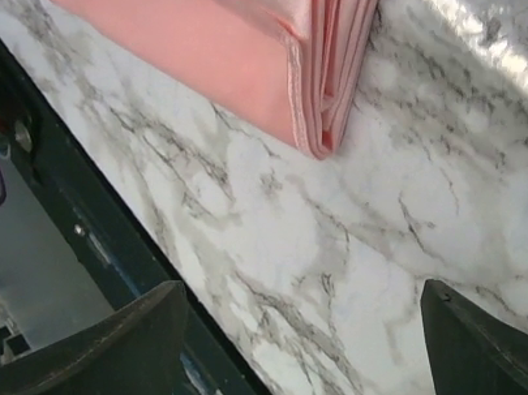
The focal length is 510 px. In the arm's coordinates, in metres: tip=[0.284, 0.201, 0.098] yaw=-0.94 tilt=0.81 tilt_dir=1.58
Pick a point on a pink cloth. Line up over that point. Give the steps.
Pink cloth: pixel (248, 4)
Where the gripper would land: (444, 205)
Gap right in the image ≈ -0.082 m
Gap up in the image ≈ 0.076 m
Image right, in the arm's axes = (cos(yaw), sin(yaw)) = (cos(-0.94), sin(-0.94)) = (0.590, -0.808)
Image up, in the arm's axes = (-sin(yaw), cos(yaw)) = (0.808, 0.590)
Move = gap right · image right + gap up · image up = -0.082 · (0.590, -0.808) + 0.076 · (0.808, 0.590) = (0.013, 0.111) m
Target = tip + move = (0.284, 0.201) + (0.013, 0.111) = (0.297, 0.312) m
Distance to move = √(0.013² + 0.111²) = 0.112 m
Lined up before moving (within 0.02 m)? 0.112 ≥ 0.02, so no
